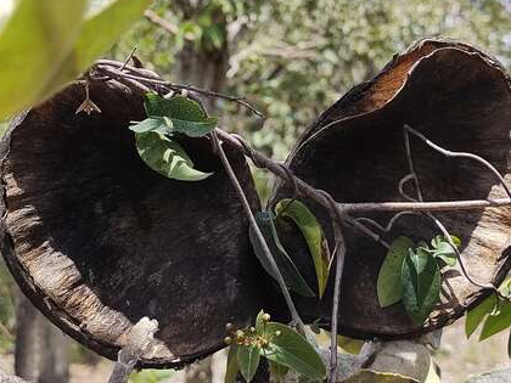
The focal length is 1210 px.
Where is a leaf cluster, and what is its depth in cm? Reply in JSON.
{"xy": [415, 275], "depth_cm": 38.7}
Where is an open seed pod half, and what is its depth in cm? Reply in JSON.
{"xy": [122, 230], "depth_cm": 37.0}
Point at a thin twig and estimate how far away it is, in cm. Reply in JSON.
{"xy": [260, 237], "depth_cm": 37.0}
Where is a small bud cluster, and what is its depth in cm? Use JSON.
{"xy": [248, 336], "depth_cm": 36.2}
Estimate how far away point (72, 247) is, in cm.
35.7
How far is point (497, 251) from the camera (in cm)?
39.7
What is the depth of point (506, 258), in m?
0.391
